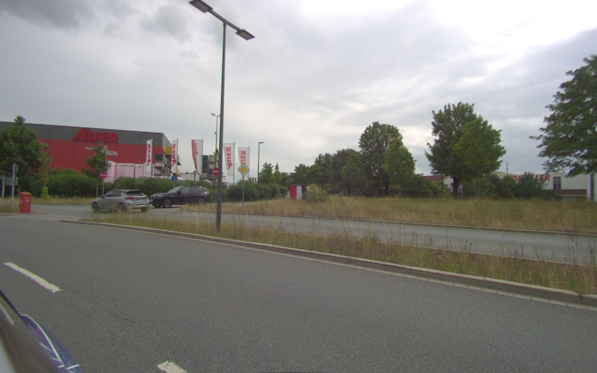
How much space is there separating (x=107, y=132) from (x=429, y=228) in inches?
2279

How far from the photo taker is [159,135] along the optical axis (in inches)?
2214

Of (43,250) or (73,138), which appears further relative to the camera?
(73,138)

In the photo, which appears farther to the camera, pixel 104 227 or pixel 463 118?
pixel 463 118

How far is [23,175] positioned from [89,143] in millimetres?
16269

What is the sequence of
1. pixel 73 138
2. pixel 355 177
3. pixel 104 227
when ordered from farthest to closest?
pixel 73 138 → pixel 355 177 → pixel 104 227

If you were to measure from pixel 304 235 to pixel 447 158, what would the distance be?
33141 mm

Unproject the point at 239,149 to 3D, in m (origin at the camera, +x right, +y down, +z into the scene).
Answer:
(-7.20, -4.73, 41.34)

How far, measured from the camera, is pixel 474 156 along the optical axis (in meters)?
25.4

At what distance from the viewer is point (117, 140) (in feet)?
178

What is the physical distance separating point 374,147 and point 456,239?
46519 mm

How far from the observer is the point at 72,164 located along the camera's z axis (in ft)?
172

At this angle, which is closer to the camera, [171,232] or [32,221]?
[171,232]

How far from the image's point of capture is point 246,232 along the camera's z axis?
934 centimetres

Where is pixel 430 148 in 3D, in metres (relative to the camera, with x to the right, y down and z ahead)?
(17.02, -4.52, 38.53)

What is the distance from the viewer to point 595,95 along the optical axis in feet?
71.7

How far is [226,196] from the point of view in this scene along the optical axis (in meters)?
34.9

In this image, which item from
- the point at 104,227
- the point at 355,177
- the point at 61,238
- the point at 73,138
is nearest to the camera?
the point at 61,238

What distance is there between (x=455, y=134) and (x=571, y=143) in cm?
1346

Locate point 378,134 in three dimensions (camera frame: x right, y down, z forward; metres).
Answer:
(14.20, -8.32, 52.27)

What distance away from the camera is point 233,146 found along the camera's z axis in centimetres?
3797

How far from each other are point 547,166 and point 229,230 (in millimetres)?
28416

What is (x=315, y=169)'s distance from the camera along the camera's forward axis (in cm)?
6690
